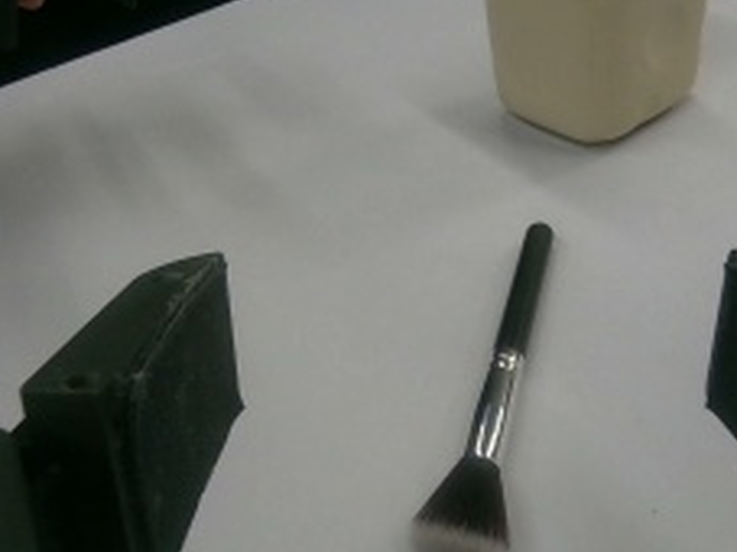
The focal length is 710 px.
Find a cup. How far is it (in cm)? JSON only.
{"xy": [592, 24], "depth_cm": 29.2}
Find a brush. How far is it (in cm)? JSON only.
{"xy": [491, 401], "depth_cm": 22.8}
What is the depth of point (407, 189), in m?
0.339
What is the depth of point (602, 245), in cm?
28.4
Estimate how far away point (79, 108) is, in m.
0.480
